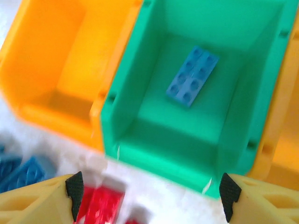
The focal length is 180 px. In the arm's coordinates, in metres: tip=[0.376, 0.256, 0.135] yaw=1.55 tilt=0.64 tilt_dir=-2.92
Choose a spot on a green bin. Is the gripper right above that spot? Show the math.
Green bin: at (112, 126)
Going straight down, the gripper lands at: (165, 165)
Offset right in the picture ≈ -0.043 m
Offset up in the picture ≈ 0.035 m
Picture right, in the arm's axes = (cos(yaw), sin(yaw)) = (cos(1.55), sin(1.55)) = (0.021, 1.000)
Picture up, in the arm's axes = (-sin(yaw), cos(yaw)) = (-1.000, 0.021)
Move = offset right · picture right + offset up · picture up = -0.043 · (0.021, 1.000) + 0.035 · (-1.000, 0.021) = (-0.036, -0.042) m
Goal = tip + move = (0.376, 0.256) + (-0.036, -0.042) = (0.340, 0.214) m
Length of the move = √((-0.036)² + (-0.042)²) = 0.055 m
Lined up (within 0.02 m)? 0.055 ≥ 0.02, so no
